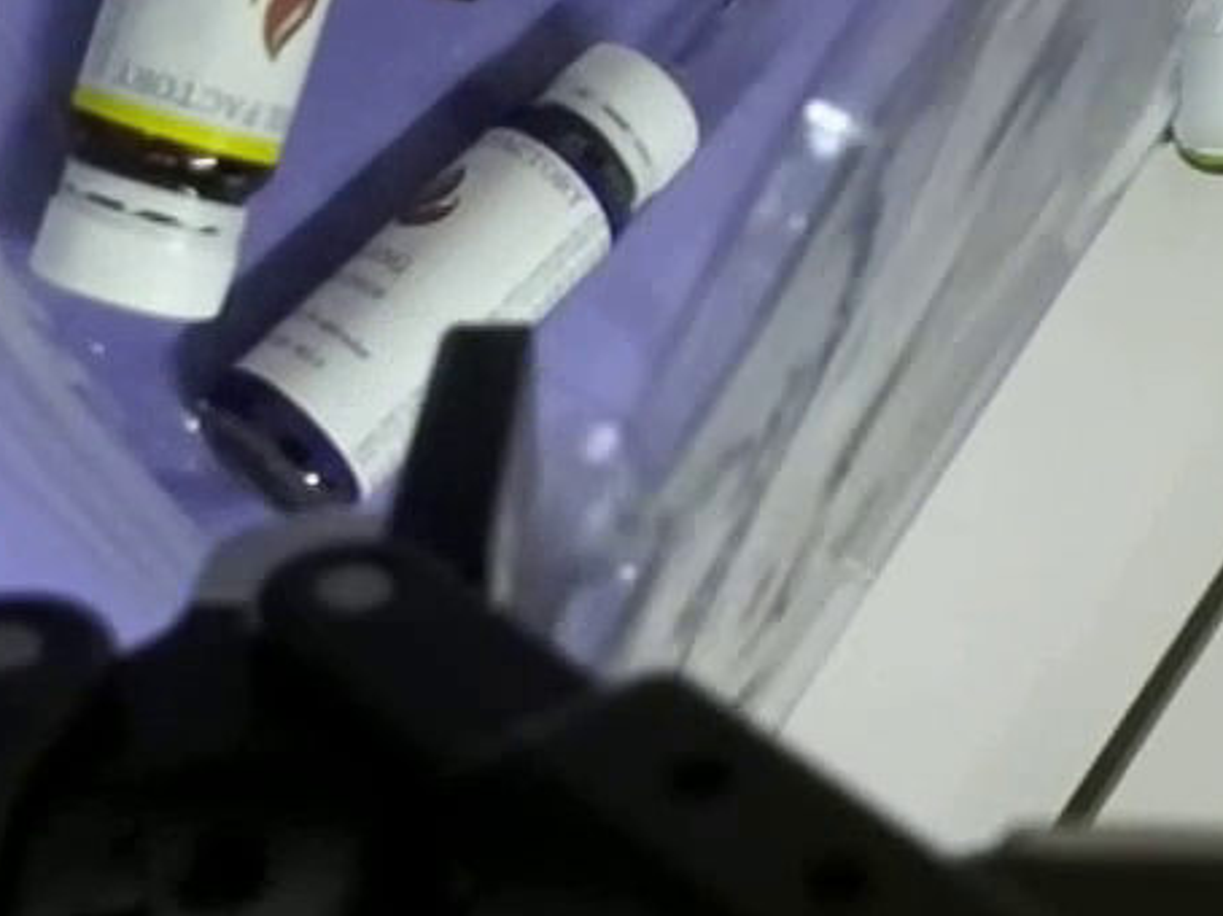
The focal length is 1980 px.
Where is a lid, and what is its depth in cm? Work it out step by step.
Position in the image: (138, 246)
Endpoints: (41, 219), (236, 274)
Size in the image = √((236 - 41)² + (274 - 219)²) = 203 px
True size ≈ 2.3 cm
Depth = focal length · true size / size in the image = 1980 · 2.3 / 203 = 22.4 cm
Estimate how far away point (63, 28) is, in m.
0.24
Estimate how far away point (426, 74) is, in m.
0.28
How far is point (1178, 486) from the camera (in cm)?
51.2
